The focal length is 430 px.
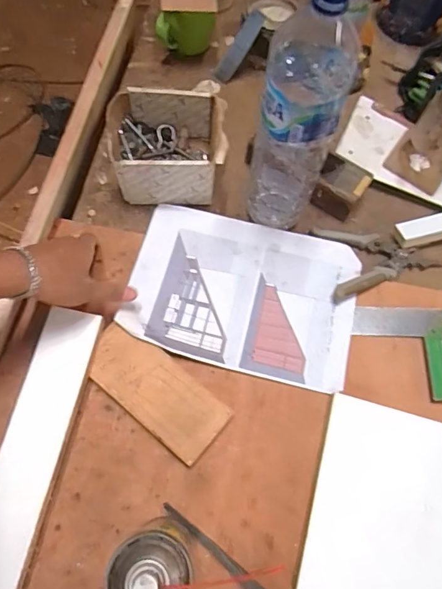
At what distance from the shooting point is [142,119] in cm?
64.2

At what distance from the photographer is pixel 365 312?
57.2 centimetres

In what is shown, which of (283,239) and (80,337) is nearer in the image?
(80,337)

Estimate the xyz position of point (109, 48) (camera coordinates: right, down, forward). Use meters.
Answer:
(-0.166, -0.365, 0.671)

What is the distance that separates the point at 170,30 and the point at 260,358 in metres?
0.535

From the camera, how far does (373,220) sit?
640 millimetres

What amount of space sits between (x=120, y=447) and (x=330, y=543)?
0.256 metres

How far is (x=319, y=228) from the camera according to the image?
63.3 cm

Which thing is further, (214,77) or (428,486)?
(214,77)

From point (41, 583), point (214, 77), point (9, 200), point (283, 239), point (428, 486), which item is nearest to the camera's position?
point (41, 583)

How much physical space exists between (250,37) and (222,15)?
154mm

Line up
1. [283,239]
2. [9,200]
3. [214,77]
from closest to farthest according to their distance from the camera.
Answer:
[283,239]
[214,77]
[9,200]

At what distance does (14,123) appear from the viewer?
1.603 metres

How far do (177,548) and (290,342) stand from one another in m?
0.296

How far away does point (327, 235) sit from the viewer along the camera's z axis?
62.4 centimetres

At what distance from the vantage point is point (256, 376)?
0.533m

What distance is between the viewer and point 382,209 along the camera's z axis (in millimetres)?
646

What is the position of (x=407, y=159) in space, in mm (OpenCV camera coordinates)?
(286, -206, 668)

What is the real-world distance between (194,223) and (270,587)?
450 millimetres

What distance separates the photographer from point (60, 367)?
500 millimetres

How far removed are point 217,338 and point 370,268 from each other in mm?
232

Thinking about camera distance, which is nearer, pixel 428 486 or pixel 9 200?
pixel 428 486

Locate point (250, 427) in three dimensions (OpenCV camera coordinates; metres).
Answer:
(0.036, 0.160, 0.510)
